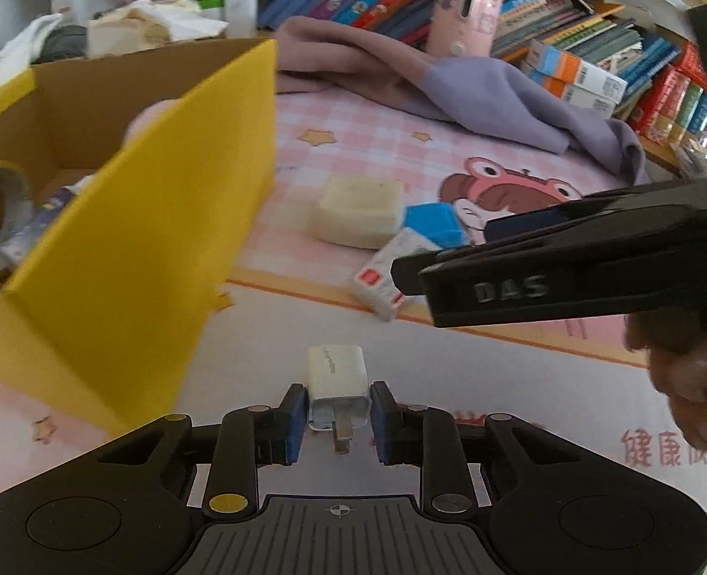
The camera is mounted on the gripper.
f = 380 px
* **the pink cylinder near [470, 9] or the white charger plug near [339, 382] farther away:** The pink cylinder
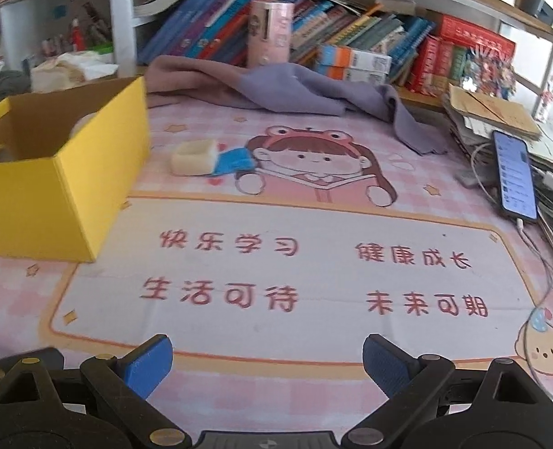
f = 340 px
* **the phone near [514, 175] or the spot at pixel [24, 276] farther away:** The phone near [514, 175]
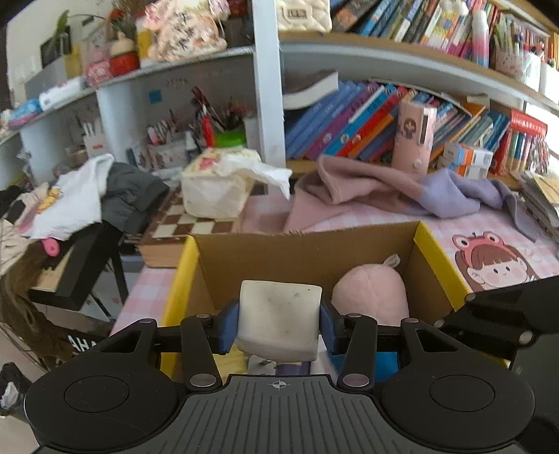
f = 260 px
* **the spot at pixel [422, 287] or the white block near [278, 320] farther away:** The spot at pixel [422, 287]
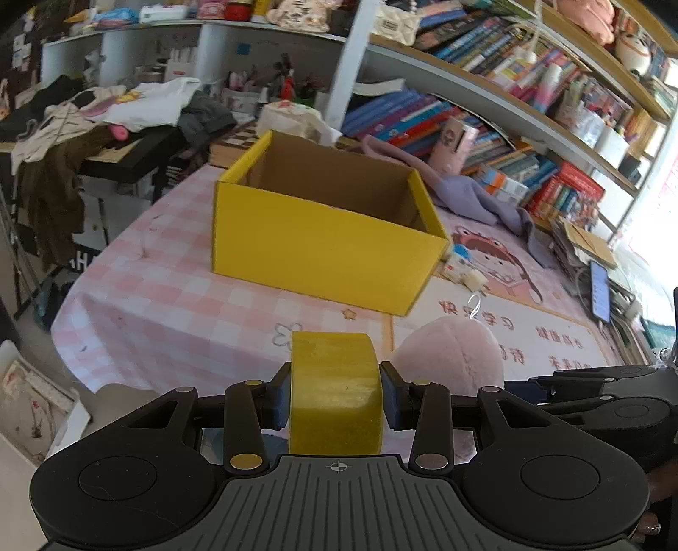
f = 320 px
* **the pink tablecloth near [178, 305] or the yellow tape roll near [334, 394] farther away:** The pink tablecloth
